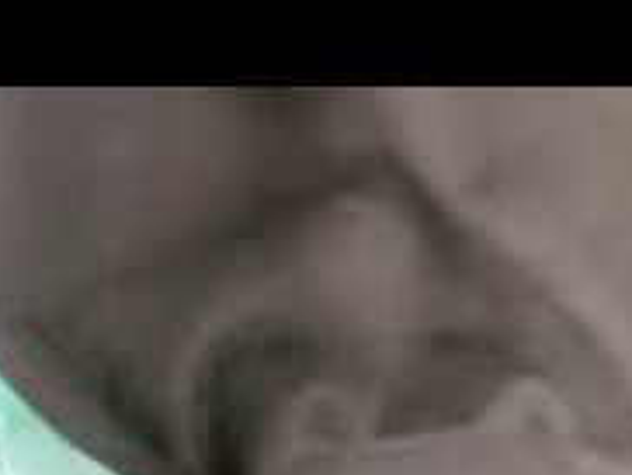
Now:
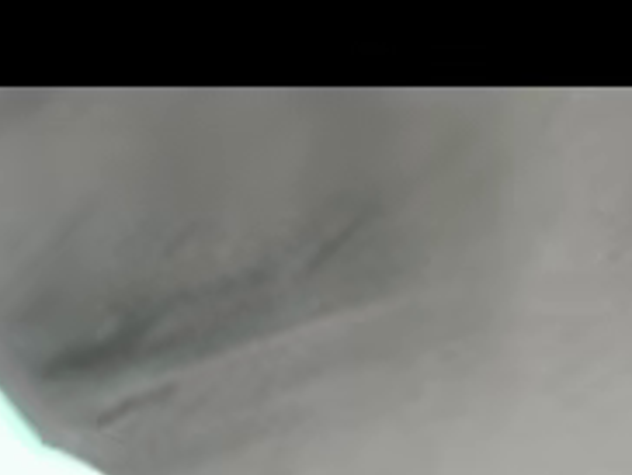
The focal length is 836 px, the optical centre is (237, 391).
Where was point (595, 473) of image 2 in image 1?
out of view
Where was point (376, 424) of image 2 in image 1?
out of view
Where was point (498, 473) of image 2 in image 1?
out of view
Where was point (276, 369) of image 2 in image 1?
out of view
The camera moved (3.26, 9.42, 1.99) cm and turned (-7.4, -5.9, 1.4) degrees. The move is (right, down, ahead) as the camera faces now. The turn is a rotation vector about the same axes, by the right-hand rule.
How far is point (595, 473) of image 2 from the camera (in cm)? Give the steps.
Same point in image 1: out of view, so can't triangulate
Depth by eye: about 30.5 cm
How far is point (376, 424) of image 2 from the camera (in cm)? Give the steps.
Same point in image 1: out of view, so can't triangulate
Depth by eye: about 27.4 cm
